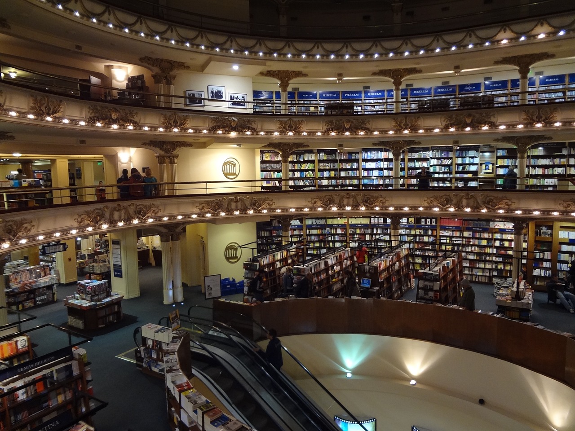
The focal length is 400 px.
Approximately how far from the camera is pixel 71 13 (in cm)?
1056

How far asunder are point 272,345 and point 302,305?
2.81 m

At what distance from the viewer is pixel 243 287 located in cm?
1509

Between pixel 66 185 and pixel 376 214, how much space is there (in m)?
11.4

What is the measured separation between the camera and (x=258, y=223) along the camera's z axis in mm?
16953

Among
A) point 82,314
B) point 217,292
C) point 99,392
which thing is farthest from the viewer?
point 217,292

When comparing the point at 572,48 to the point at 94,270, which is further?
the point at 94,270

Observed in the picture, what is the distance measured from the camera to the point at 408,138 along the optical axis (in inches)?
564

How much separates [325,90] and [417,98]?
12.7 feet

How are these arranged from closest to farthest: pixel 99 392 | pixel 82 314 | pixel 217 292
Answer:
pixel 99 392 < pixel 82 314 < pixel 217 292

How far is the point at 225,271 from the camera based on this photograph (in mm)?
15656

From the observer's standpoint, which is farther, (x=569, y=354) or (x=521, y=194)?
(x=521, y=194)

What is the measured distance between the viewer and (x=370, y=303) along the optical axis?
1086 cm

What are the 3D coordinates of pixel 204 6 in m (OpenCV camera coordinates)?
(-3.05, -7.71, 14.85)

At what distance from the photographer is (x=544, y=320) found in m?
11.2

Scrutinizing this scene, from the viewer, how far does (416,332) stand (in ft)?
34.4

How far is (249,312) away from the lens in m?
10.0

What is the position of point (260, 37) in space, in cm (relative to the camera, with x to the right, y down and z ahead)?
(-95, -624, 1414)

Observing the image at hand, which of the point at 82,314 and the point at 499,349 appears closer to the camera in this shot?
the point at 499,349

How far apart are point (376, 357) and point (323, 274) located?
125 inches

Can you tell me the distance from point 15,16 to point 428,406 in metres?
14.6

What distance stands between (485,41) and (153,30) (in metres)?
10.7

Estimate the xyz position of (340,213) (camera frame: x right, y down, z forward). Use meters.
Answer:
(2.01, -0.06, 15.26)
